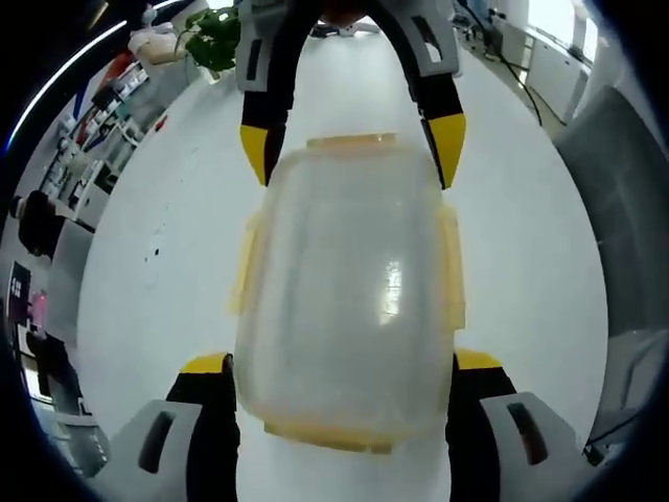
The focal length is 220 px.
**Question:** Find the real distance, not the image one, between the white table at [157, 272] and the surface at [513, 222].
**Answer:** It's about 430 mm.

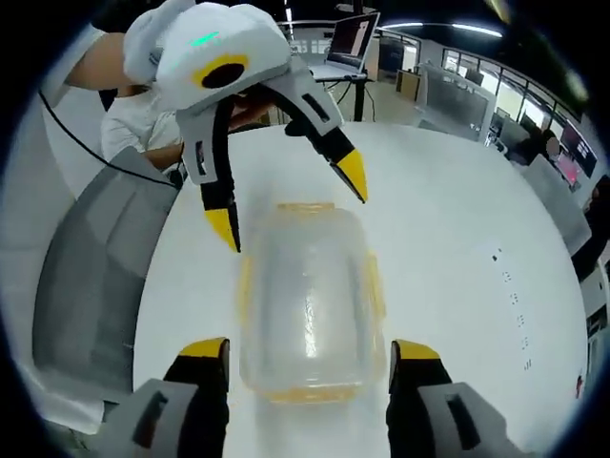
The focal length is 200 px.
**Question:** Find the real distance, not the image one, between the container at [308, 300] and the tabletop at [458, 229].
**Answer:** It's about 276 mm.

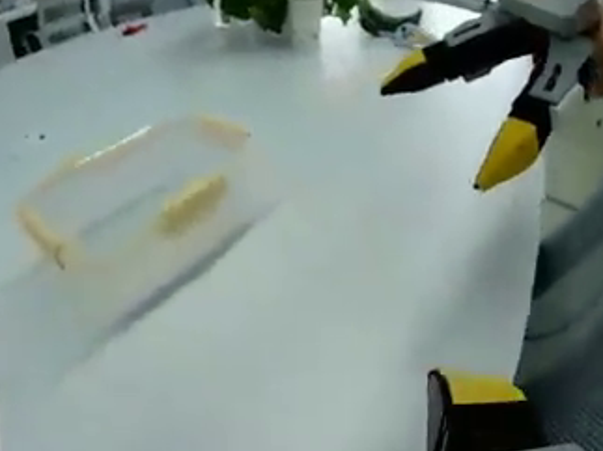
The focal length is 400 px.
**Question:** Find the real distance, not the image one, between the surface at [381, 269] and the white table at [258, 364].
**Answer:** It's about 125 mm.

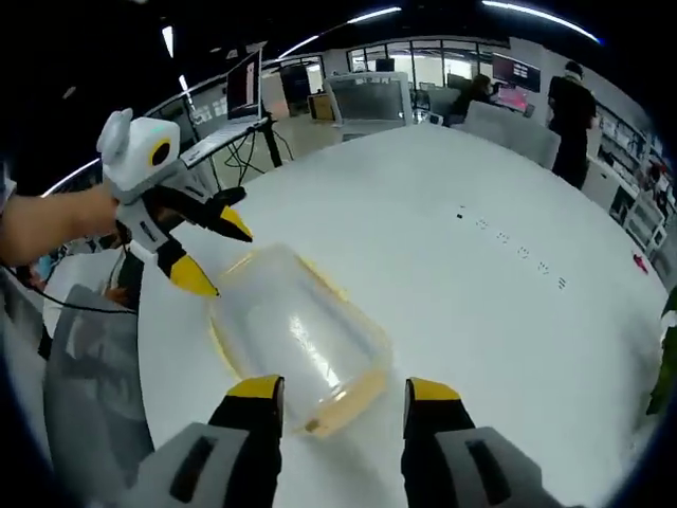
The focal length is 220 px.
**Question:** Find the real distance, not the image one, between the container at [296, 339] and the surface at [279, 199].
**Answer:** It's about 324 mm.

